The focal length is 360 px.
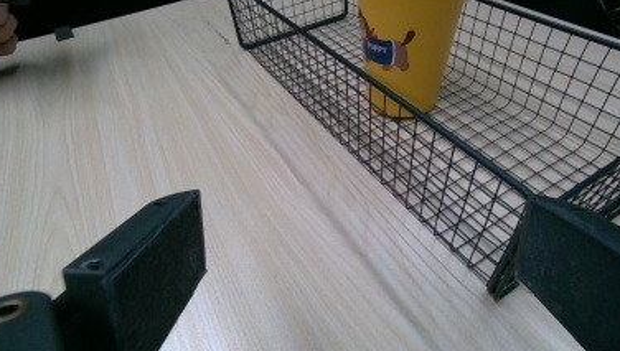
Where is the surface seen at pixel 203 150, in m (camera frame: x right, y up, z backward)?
(-0.086, 0.020, -0.295)

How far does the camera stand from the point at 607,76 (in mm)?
311

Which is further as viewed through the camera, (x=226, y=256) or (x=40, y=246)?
(x=40, y=246)

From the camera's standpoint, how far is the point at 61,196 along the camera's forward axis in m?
0.274

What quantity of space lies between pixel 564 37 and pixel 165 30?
0.482 metres

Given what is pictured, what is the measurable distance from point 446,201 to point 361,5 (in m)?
0.145

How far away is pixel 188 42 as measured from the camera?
0.454 m

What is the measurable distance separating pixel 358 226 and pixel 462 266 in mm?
64

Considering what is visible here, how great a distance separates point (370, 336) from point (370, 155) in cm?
13.3

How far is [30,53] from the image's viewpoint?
0.477 meters

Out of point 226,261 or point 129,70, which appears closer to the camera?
point 226,261

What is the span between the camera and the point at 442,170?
24.6 centimetres

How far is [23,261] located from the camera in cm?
23.5

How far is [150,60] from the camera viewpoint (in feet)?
1.400

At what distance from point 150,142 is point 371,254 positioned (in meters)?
0.213

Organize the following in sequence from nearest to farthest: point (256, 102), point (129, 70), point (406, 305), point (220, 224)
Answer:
point (406, 305)
point (220, 224)
point (256, 102)
point (129, 70)

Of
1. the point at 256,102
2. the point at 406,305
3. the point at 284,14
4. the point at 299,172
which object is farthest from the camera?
the point at 284,14

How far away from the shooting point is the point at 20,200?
27.7 cm

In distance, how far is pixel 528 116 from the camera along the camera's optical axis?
11.09 inches

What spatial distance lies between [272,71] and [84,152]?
0.615 ft

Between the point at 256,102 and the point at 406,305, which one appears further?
the point at 256,102

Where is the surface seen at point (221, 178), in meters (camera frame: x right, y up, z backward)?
(-0.065, -0.003, -0.269)

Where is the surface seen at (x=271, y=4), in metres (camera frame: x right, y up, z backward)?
(-0.054, 0.243, -0.511)
